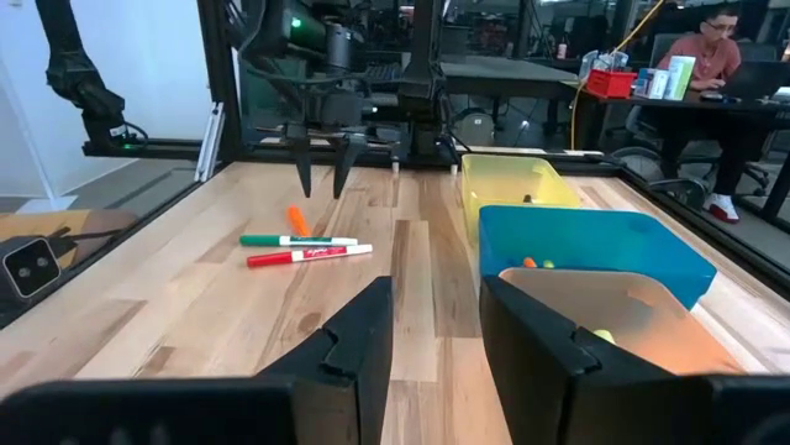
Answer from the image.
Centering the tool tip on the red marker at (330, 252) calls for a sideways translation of 9.5 centimetres left.
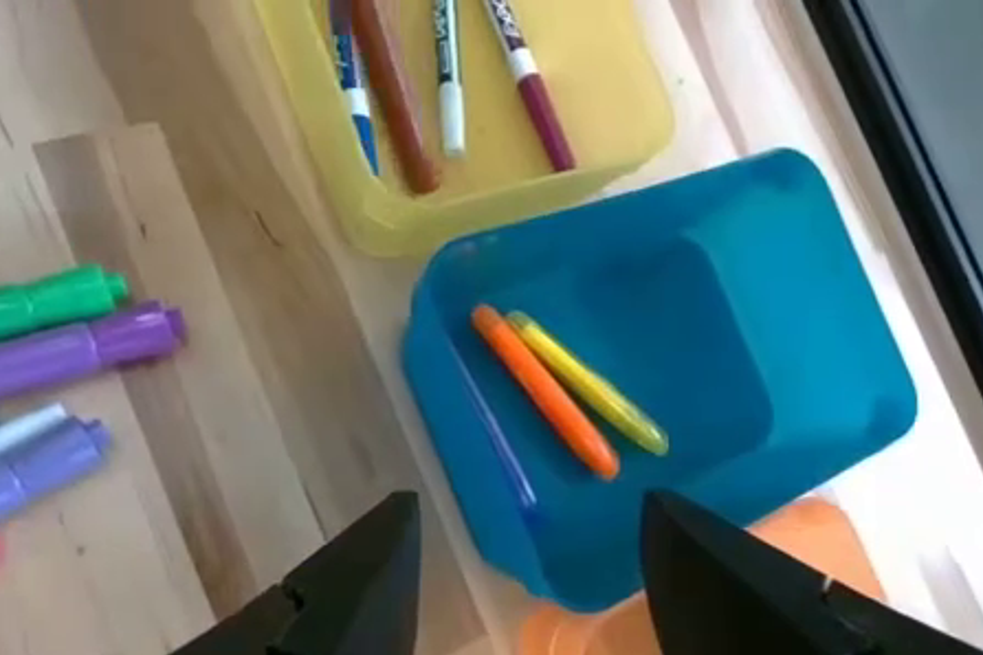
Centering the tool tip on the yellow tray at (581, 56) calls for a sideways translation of 3.6 centimetres right.
